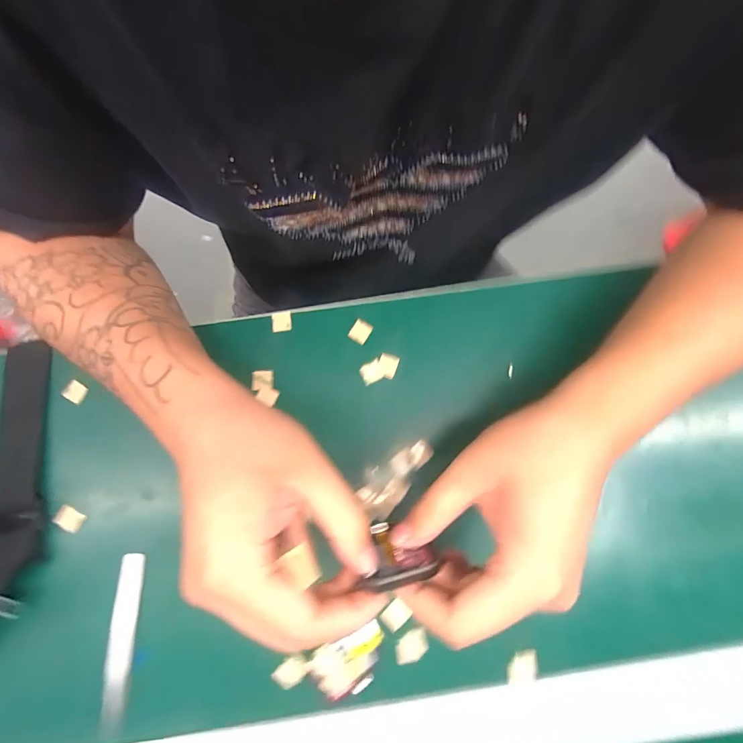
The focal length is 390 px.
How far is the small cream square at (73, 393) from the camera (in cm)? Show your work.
Endpoints: (65, 386), (84, 399)
True size ≈ 1.9 cm
Apparent size = sqrt((84 - 65)^2 + (399 - 386)^2) = 23 px
Distance from the camera = focal length * true size / apparent size = 390 * 1.9 / 23 = 32.2 cm
